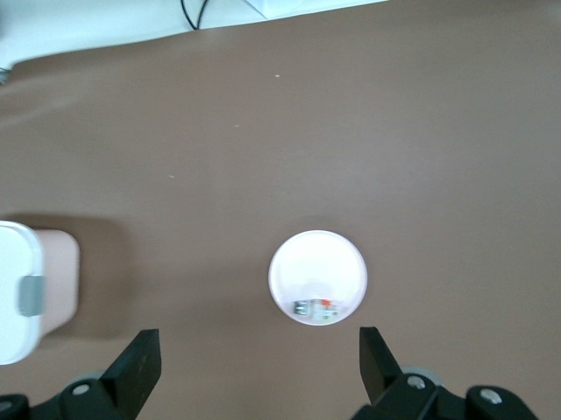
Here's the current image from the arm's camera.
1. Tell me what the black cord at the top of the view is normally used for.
Carrying power or signals
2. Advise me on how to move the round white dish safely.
Keep it level so the small pieces inside don't slide out.
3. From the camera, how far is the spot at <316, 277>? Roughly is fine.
668 mm
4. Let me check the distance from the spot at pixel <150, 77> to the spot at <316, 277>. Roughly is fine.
531 mm
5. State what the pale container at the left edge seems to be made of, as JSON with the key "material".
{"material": "plastic"}
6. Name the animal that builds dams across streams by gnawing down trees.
Beaver
